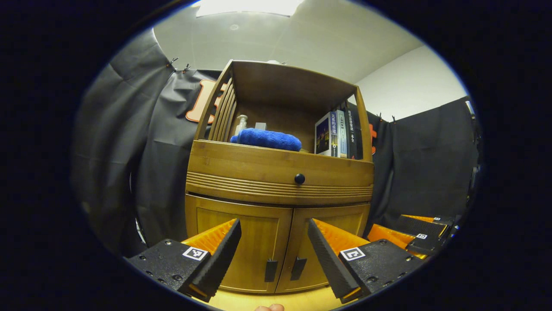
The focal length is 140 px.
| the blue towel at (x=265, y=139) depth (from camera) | 352mm. |
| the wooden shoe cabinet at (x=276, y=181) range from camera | 307mm. |
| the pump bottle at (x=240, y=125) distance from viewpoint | 579mm. |
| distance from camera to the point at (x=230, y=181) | 293mm. |
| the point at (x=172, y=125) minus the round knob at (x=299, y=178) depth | 247mm. |
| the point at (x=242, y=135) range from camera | 349mm. |
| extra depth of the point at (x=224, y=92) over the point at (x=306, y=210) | 190mm. |
